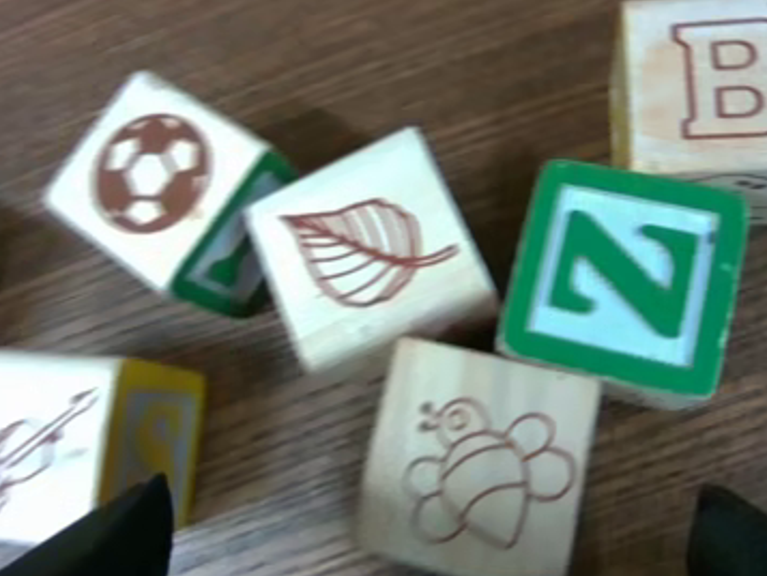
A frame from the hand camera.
### For someone standing across from the camera and looking straight back at it, is the leaf cube at x=372, y=246 to the left or right of the football cube at x=157, y=179? Answer in JSON.
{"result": "left"}

### In a left-right flipped copy of this picture, which side would the football cube at x=157, y=179 be on relative to the bee cube at x=480, y=463, right or left? Answer in JSON.
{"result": "right"}

### In standard pixel coordinates, does the leaf cube at x=372, y=246 have a larger x-coordinate than the violin cube at x=29, y=441? Answer in JSON.
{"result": "yes"}

### For the longest reach from an image edge to the violin cube at x=29, y=441, should the arm enter from the right or left edge? Answer in JSON.
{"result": "right"}

### Rotate this image 180 degrees: would the leaf cube at x=372, y=246 then appear higher than the bee cube at x=480, y=463? Answer in JSON.
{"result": "no"}

